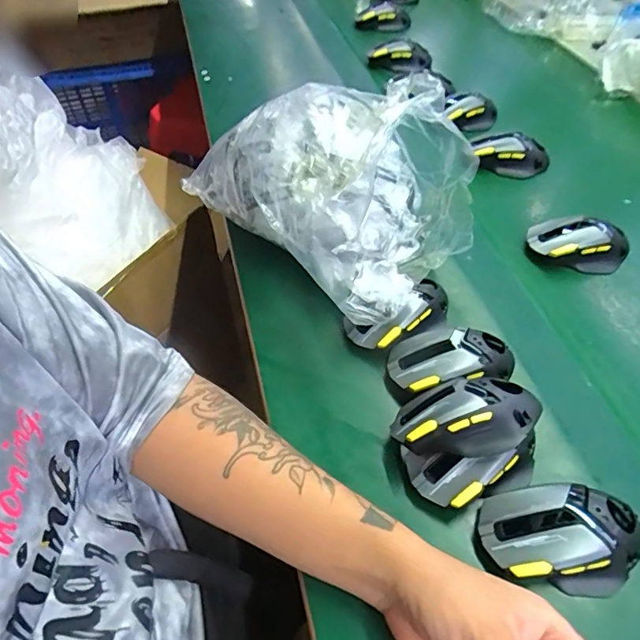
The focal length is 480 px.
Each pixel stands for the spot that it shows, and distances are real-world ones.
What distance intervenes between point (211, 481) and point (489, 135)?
57.9 cm

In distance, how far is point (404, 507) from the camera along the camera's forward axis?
39.6cm

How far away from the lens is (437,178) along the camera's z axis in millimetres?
511

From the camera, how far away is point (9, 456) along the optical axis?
0.804 feet

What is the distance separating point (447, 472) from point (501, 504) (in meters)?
0.045

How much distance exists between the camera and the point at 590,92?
760 millimetres

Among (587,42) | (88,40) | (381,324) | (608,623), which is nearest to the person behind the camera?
(608,623)

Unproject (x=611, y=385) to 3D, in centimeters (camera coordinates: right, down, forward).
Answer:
(27.0, 6.1, 44.6)

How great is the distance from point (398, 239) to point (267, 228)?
14.2 cm

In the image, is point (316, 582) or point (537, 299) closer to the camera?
point (316, 582)

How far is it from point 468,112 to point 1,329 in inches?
27.13

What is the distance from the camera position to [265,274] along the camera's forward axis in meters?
0.563

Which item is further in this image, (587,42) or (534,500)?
(587,42)

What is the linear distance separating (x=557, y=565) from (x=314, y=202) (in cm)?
36.8

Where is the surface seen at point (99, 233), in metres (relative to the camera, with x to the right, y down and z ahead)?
(-0.364, -0.143, 0.796)

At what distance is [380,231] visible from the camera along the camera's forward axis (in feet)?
1.661

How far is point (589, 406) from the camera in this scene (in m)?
0.433

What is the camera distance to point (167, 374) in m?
0.380

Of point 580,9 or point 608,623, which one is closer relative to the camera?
point 608,623

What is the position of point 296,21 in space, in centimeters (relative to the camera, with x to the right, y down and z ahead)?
(-4.7, -60.4, 97.3)

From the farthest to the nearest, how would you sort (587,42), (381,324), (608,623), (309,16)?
1. (309,16)
2. (587,42)
3. (381,324)
4. (608,623)

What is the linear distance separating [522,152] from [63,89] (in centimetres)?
144.5

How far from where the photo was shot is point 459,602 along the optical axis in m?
0.284
